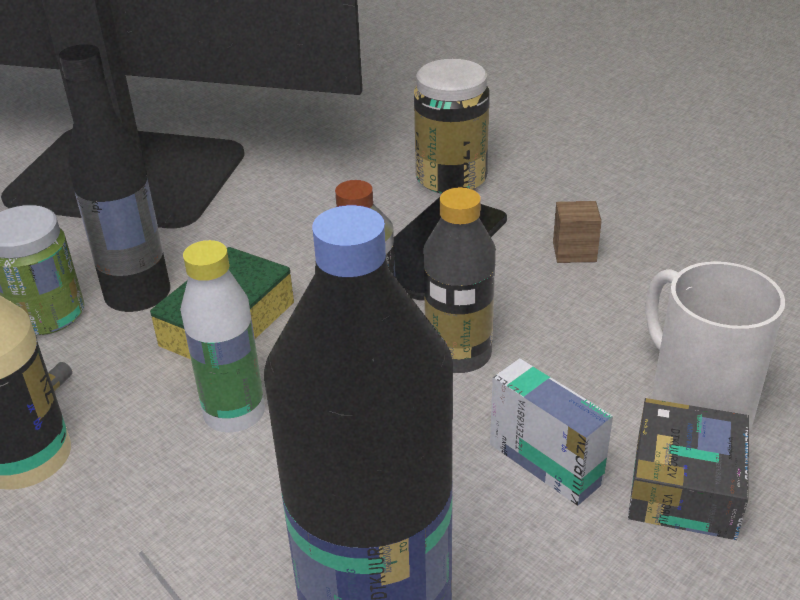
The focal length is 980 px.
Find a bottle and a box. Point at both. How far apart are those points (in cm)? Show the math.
Bottle: at (221, 340), depth ≈ 69.4 cm
Box: at (550, 430), depth ≈ 66.6 cm
Gap across the image ≈ 23.6 cm
Depth gap = 69.4 − 66.6 = 2.8 cm
Straight-line distance = √(gap across the image² + depth gap²) = √(23.6² + 2.8²) = 23.8 cm
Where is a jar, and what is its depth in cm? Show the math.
Location: (451, 125)
Edge pixels: (415, 126), (488, 126)
Apparent size = 488 − 415 = 73 px
True size ≈ 7.2 cm
Distance = focal length × true size ÷ apparent size = 980 × 7.2 ÷ 73 = 96.7 cm
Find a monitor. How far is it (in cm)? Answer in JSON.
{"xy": [177, 51], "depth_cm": 94.1}
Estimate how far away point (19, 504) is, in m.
0.699
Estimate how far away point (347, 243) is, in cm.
39.7
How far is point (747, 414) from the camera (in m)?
0.715
